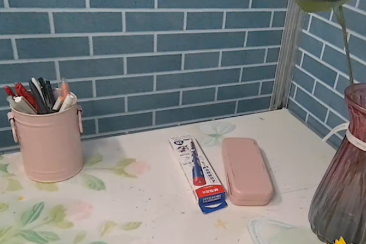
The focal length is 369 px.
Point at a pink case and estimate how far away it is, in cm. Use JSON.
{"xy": [246, 170], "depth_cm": 64.4}
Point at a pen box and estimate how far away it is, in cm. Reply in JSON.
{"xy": [200, 172], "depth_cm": 64.4}
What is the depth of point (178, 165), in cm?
67.6
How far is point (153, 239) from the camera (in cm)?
52.8
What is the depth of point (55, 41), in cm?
65.0
